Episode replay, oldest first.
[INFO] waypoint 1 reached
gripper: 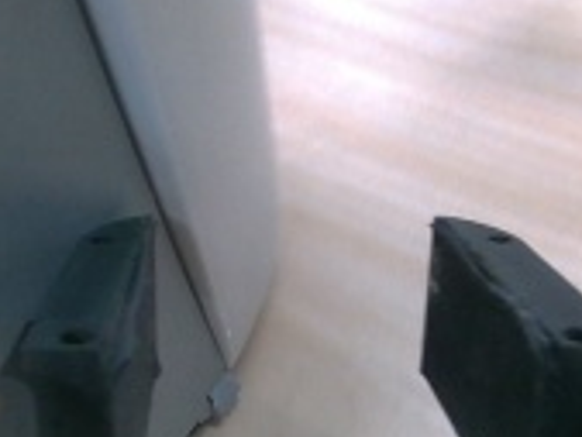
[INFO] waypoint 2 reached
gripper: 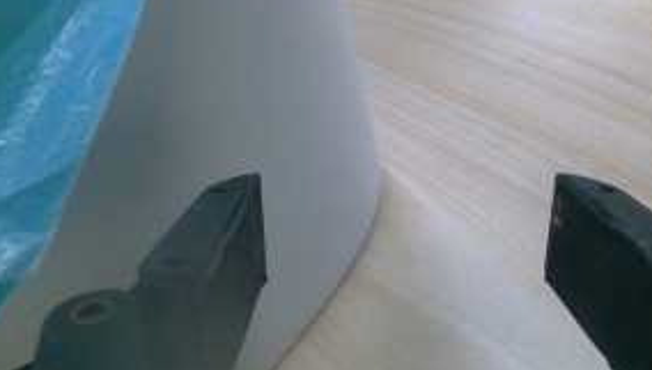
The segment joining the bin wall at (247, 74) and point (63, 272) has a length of 6.5 cm.
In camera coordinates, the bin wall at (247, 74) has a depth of 13.5 cm.
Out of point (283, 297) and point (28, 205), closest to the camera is point (28, 205).
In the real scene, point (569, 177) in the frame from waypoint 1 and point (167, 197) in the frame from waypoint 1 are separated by 11.6 cm, point to point.
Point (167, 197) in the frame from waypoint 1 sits 11.3 cm from the camera.
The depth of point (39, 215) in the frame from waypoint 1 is 8.6 cm.
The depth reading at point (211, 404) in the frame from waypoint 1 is 15.7 cm.
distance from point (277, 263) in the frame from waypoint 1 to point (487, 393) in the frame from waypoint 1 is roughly 9.5 cm
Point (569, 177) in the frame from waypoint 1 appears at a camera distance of 19.0 cm.
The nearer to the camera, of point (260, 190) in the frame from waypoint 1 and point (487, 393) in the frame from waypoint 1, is point (487, 393) in the frame from waypoint 1.
